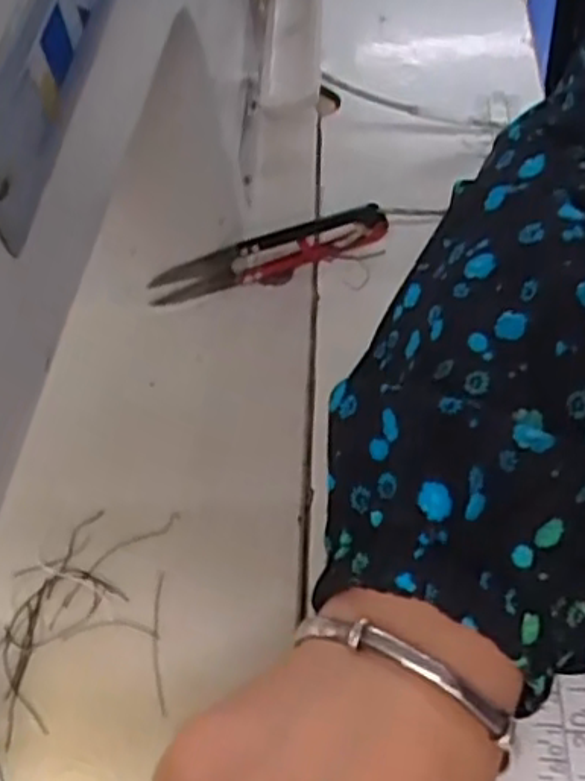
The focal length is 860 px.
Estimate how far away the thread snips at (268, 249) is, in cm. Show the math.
Edges: (148, 288), (388, 216)
Real span ≈ 10.7 cm
Span in the image = √((388 − 148)² + (288 − 216)²) = 251 px
Distance from the camera = focal length × real span ÷ span in the image = 860 × 10.7 ÷ 251 = 36.7 cm
